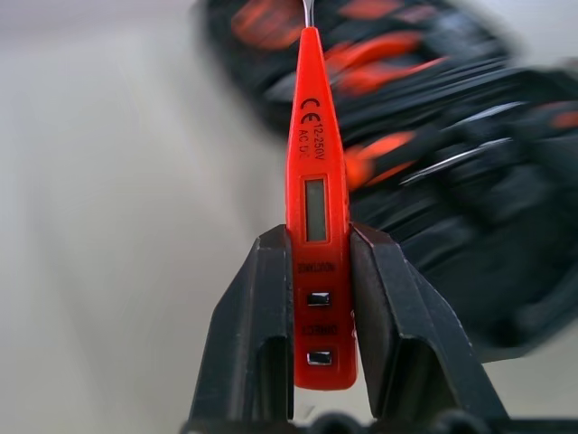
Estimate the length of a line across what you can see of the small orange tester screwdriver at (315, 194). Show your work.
Actual size ≈ 1.6 cm
Opposite edges: (286, 196), (347, 193)
Size in pixels = √((347 − 286)² + (196 − 193)²) = 61 px
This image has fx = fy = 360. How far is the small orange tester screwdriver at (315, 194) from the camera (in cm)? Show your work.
Distance from the camera = focal length × actual size / size in pixels = 360 × 1.6 / 61 = 9.4 cm
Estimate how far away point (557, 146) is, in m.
0.238
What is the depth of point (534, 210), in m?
0.206
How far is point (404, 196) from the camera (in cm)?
19.7
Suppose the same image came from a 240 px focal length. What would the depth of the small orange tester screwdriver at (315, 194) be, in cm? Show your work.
Distance from the camera = focal length × actual size / size in pixels = 240 × 1.6 / 61 = 6.3 cm
